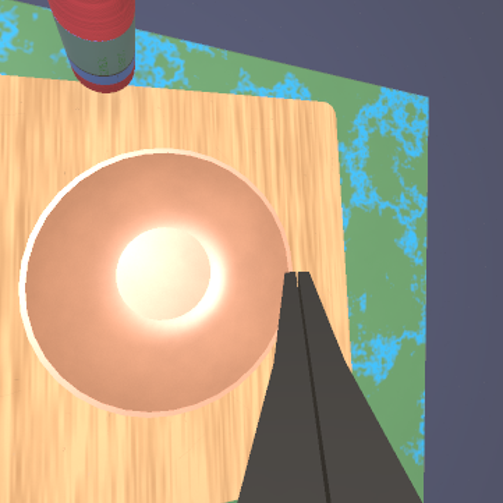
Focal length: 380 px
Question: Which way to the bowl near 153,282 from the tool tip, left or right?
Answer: For the bowl near 153,282, it's left.

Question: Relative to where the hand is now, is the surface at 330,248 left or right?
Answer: Pretty sure it's right.

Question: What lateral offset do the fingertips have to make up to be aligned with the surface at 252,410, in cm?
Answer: About 2.4cm to the left.

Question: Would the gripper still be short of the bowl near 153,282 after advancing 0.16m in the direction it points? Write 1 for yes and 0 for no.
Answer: 0

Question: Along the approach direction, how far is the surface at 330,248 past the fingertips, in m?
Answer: Approx. 0.125m.

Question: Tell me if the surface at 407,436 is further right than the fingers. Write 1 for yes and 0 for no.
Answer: 1

